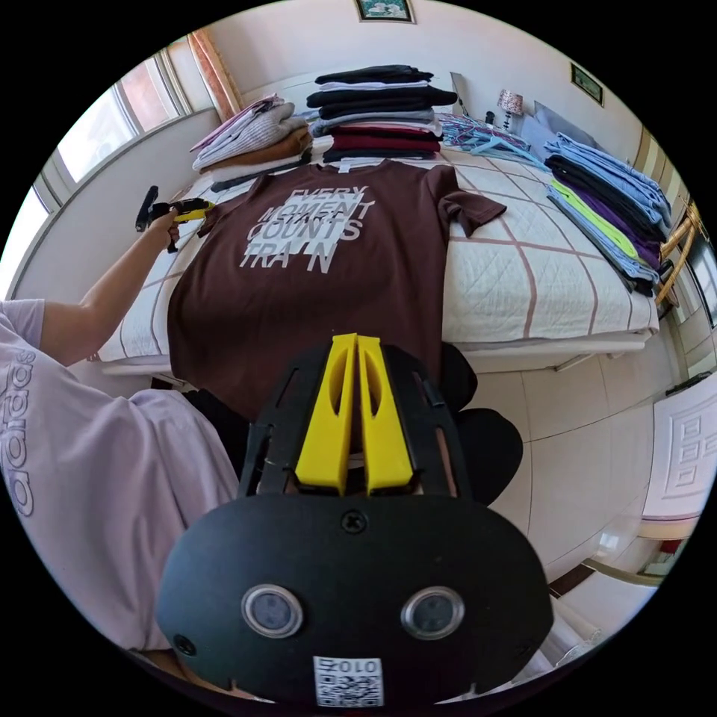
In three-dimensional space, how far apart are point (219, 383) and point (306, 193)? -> 42.4 cm
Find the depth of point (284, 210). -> 34.1 cm
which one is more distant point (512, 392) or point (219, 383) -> Point (512, 392)
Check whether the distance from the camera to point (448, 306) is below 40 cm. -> Yes
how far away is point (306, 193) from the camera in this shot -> 35.9 cm
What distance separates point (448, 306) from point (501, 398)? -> 69.0 cm
